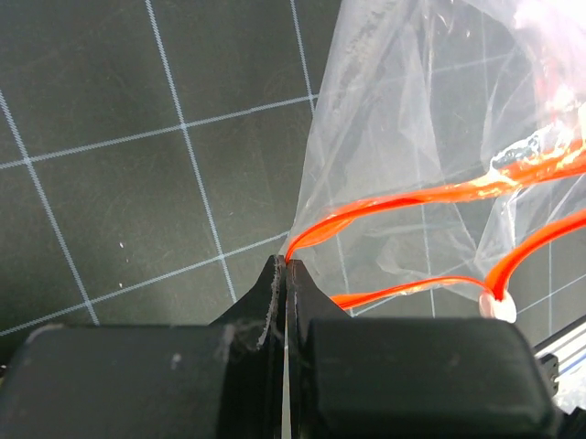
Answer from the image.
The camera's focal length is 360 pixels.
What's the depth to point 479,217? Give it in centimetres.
42.1 centimetres
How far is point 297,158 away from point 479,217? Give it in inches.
9.7 inches
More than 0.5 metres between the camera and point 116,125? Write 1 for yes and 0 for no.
0
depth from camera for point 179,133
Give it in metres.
0.270 metres
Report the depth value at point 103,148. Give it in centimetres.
25.2 centimetres
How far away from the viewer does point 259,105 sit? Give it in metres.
0.290 metres
